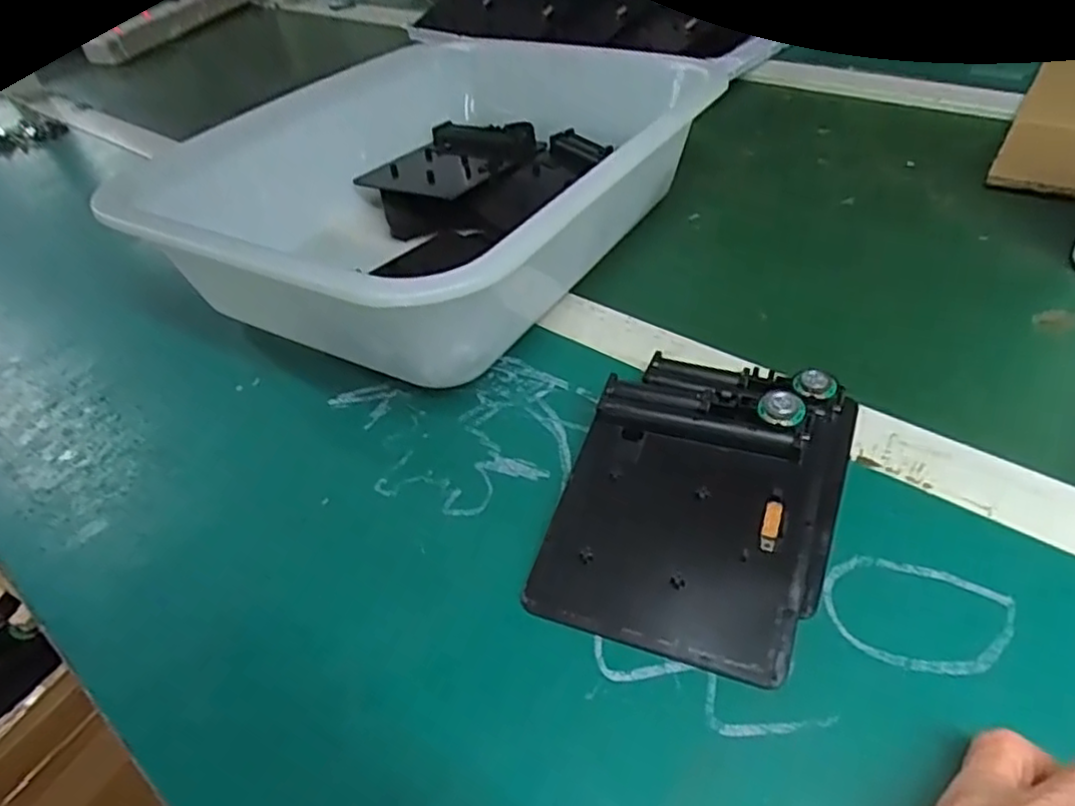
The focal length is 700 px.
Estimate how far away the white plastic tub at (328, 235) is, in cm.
48.7
